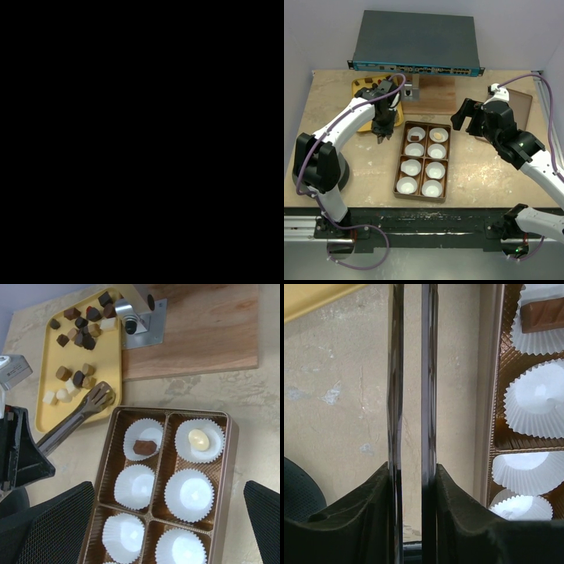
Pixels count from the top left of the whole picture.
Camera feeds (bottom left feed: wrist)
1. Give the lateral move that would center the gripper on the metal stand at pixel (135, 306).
Left by 5.7 cm.
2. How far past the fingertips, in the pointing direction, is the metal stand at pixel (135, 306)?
Approx. 38.4 cm.
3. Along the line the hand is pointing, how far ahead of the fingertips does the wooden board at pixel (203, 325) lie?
Approx. 37.6 cm.
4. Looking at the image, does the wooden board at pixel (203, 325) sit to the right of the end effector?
Yes.
